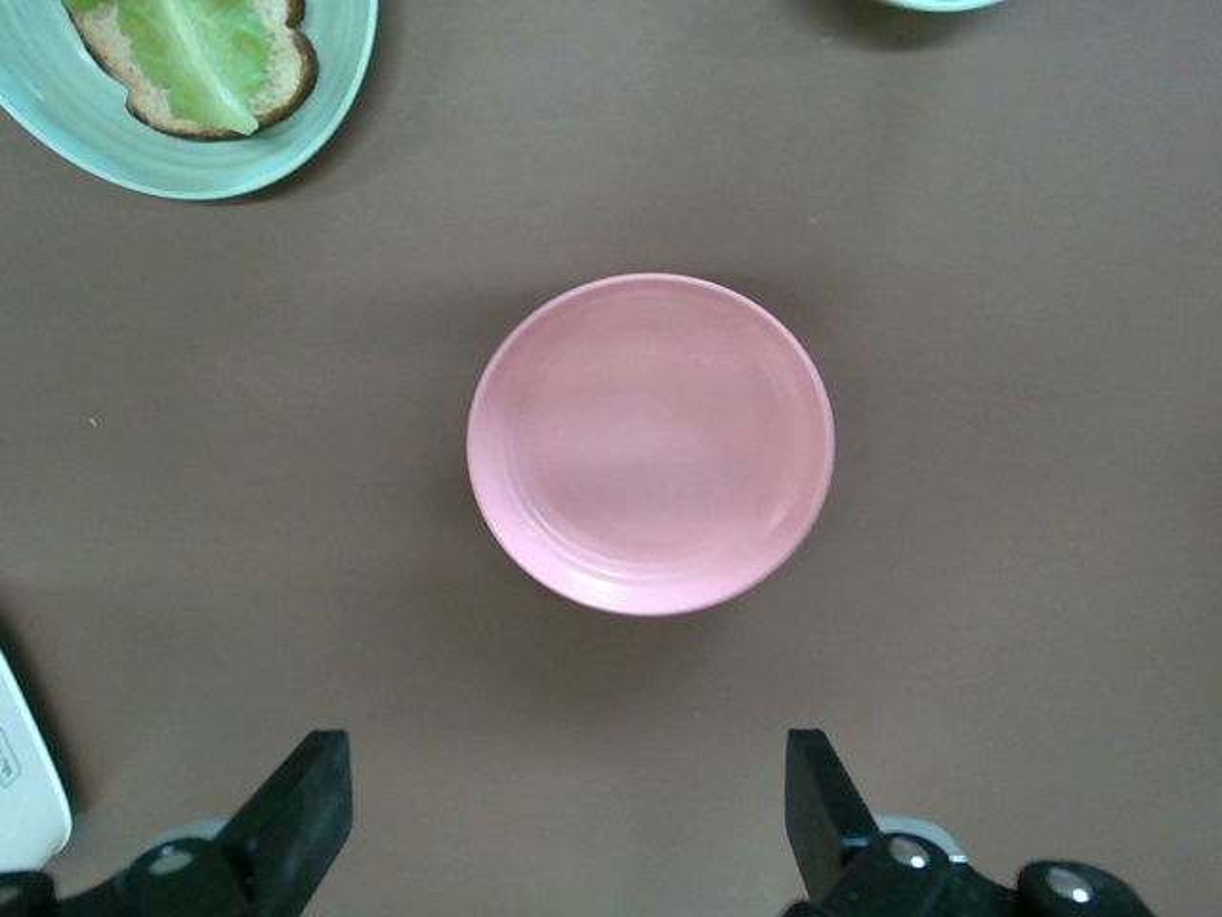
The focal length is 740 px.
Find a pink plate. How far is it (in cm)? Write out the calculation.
Pixel: (652, 440)
Edge pixels: (468, 445), (833, 445)
Apparent span = 833 - 468 = 365 px
Actual span ≈ 19.8 cm
Depth = focal length * actual span / apparent span = 740 * 19.8 / 365 = 40.1 cm
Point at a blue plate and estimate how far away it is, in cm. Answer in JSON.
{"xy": [52, 86], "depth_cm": 35.0}
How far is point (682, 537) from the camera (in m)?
0.445
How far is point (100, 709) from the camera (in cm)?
50.0
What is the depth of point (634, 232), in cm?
38.4
